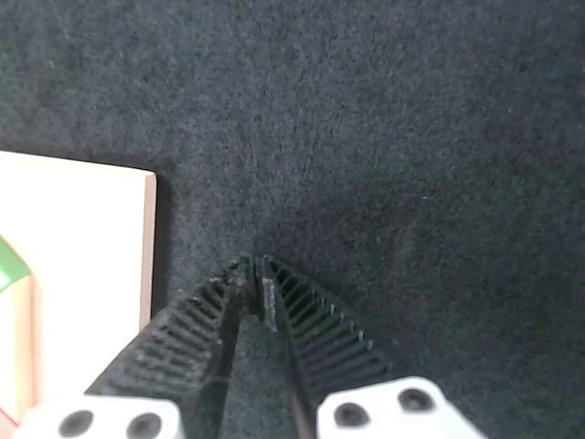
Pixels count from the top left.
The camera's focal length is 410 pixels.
**please estimate depth for point (x=485, y=125)
I need it in meters. Tell me briefly.**
Depth: 0.112 meters.

**Estimate the distance between the camera and point (x=477, y=355). I need it in meters. Tell me briefly.**
Depth: 0.126 meters.

**What's the depth of point (x=340, y=194) in this frame in meters? Answer in a sentence.**
I'd say 0.118 meters.

**Estimate the camera's range to point (x=244, y=418). I need it in meters. Tell me briefly.**
Estimated at 0.135 meters.

**distance camera point (x=546, y=344)
I need it in meters. Tell me briefly.**
0.124 meters from the camera.

**I'm wondering how far point (x=244, y=418) is from point (x=340, y=194). I need it in meters. Tell me briefly.**
Approximately 0.080 meters.

**Quick one: depth of point (x=449, y=326) in meters? Answer in a sentence.**
The depth is 0.124 meters.

**camera to point (x=129, y=229) distance pls
I need it in meters. Answer in a sentence.**
Point (x=129, y=229) sits about 0.120 meters away.

